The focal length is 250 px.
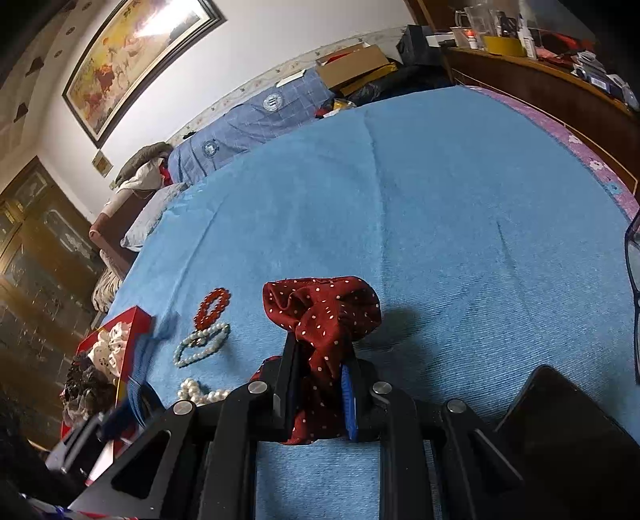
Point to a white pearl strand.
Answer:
(200, 394)

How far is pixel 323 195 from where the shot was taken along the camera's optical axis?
0.910 feet

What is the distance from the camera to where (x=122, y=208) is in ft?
4.539

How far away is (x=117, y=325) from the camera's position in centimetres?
25.5

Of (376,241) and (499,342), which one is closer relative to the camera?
(499,342)

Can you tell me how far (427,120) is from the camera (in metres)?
0.296

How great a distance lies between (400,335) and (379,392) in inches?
3.10

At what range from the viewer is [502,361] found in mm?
105

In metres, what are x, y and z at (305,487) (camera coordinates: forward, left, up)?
(0.107, 0.006, -0.126)

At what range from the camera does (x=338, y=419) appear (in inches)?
3.59

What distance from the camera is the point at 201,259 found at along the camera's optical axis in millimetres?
319

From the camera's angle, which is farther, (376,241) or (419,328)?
(376,241)

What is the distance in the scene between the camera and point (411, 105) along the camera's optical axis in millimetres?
353

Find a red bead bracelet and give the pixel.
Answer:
[212, 306]

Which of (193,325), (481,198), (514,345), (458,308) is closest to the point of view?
(514,345)

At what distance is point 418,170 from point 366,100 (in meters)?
0.937

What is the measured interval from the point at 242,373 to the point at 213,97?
79.46 inches

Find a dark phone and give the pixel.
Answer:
(560, 420)

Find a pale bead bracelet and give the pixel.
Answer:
(202,344)

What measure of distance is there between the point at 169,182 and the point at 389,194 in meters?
2.108

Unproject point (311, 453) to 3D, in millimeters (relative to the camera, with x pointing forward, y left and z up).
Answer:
(121, 2, -106)

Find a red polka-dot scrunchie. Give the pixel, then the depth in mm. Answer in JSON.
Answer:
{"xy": [324, 308], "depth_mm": 114}
